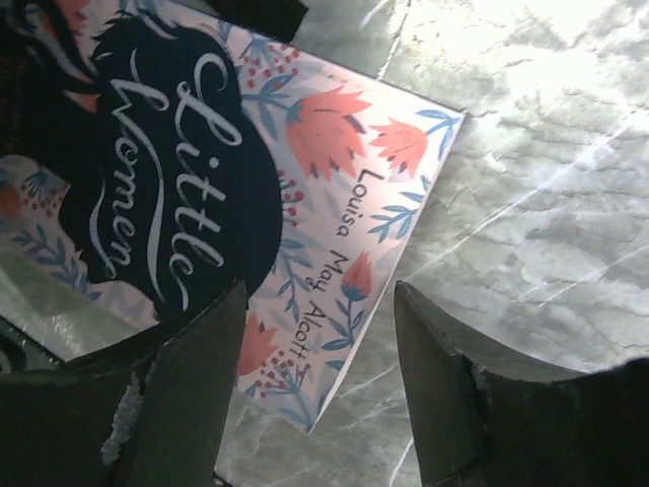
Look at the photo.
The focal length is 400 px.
what is distance of pixel (99, 254) to the camera
Answer in cm. Just the number.
Answer: 18
what is distance of pixel (103, 454) to the camera
Answer in cm. Just the number.
Answer: 6
what is distance of pixel (330, 308) to the camera
Answer in cm. Just the number.
Answer: 15
what is distance of pixel (304, 101) to the camera
Answer in cm. Just the number.
Answer: 13
what is distance of pixel (154, 349) to the camera
Answer in cm. Just the number.
Answer: 8
what is distance of pixel (597, 293) to the camera
Answer in cm. Just the number.
Answer: 14
